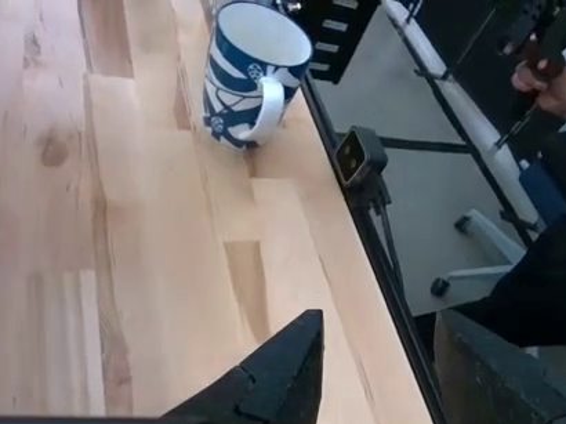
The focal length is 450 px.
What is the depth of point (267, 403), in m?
0.062
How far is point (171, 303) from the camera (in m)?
0.319
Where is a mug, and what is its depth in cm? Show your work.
Location: (261, 46)
Edges: (206, 68), (298, 84)
Apparent size = sqrt((298 - 206)^2 + (84 - 68)^2) = 93 px
True size: about 7.8 cm
Depth = focal length * true size / apparent size = 450 * 7.8 / 93 = 37.7 cm
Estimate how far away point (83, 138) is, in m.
0.364
